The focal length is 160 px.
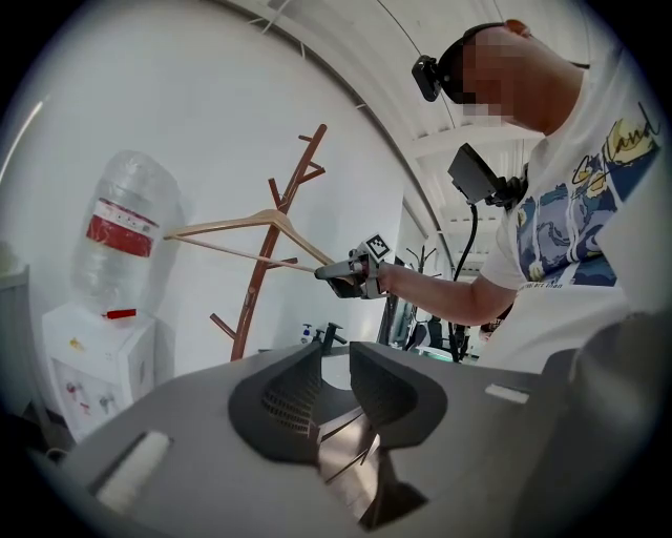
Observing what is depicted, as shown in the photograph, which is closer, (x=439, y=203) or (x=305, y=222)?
(x=305, y=222)

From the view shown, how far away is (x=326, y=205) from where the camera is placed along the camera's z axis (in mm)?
914

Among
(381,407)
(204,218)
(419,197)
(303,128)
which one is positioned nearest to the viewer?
(381,407)

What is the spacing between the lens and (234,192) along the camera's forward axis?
1.872 ft

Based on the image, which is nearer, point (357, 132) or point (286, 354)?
point (286, 354)

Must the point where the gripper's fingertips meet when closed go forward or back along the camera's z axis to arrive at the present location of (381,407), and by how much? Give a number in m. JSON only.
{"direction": "back", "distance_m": 0.039}

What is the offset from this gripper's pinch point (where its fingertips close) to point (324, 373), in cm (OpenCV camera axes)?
(-6.1, 43.4, 52.8)

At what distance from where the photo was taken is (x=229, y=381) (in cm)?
5.4

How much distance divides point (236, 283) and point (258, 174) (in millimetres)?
498

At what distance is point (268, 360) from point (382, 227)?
4.680 feet

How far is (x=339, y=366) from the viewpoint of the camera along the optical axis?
29.81 inches

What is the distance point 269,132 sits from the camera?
2.073 feet

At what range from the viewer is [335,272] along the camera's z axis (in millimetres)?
354

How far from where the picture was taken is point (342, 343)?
83.3cm

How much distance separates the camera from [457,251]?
3909 millimetres

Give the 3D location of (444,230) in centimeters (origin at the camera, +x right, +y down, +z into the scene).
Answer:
(224.7, -73.8, 290.1)

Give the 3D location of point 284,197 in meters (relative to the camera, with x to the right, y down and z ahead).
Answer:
(-0.156, -0.205, 0.437)

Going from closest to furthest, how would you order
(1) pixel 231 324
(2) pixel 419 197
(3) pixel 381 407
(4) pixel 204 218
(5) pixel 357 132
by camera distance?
1. (3) pixel 381 407
2. (4) pixel 204 218
3. (1) pixel 231 324
4. (5) pixel 357 132
5. (2) pixel 419 197

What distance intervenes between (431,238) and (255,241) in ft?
11.051

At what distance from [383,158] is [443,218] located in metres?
2.042

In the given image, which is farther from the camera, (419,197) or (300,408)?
(419,197)

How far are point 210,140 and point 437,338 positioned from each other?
168.89 inches

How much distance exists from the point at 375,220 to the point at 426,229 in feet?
6.893

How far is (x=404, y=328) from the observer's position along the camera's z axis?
2625 millimetres

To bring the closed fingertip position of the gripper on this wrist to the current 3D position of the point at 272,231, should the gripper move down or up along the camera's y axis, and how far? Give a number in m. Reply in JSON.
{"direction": "up", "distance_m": 0.150}

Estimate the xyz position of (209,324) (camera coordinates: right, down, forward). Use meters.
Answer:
(-0.520, 0.238, 0.526)

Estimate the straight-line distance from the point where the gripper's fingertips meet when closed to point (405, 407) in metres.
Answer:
0.061
